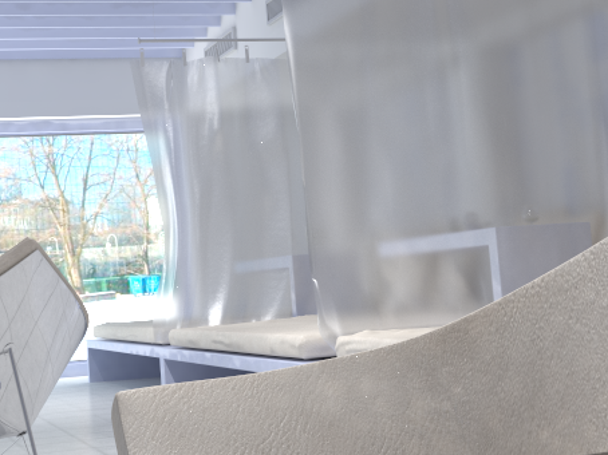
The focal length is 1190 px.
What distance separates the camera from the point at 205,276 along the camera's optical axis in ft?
21.2

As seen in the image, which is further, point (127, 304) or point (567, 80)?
point (127, 304)

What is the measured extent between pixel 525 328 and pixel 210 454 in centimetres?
41

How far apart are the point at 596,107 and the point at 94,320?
6.87 m

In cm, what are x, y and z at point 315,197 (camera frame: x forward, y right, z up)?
(433, 4, 11)

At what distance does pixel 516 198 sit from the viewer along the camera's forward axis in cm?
459

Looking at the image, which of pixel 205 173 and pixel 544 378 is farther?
pixel 205 173

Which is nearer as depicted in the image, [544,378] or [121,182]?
[544,378]

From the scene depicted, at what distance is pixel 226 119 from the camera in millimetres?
6494

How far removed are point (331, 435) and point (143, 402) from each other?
0.23 metres

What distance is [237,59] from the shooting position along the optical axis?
6611 mm

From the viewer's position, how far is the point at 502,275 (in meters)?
4.55

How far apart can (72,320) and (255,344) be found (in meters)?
1.59

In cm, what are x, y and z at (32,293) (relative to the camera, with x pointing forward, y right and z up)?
(314, -73, -18)

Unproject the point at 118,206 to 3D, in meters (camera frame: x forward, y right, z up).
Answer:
(10.93, -1.72, 0.19)

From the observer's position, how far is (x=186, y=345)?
19.2 feet

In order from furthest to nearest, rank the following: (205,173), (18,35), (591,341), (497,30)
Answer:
(18,35)
(205,173)
(497,30)
(591,341)

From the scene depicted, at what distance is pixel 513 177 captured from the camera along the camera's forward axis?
15.1ft

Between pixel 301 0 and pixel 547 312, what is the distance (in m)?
3.03

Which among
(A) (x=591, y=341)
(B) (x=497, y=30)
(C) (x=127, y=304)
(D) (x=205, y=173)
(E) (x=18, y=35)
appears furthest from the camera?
(C) (x=127, y=304)

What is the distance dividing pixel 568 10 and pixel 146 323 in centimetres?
399

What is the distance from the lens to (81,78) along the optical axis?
9099 mm

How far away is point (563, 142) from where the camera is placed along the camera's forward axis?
15.5 feet
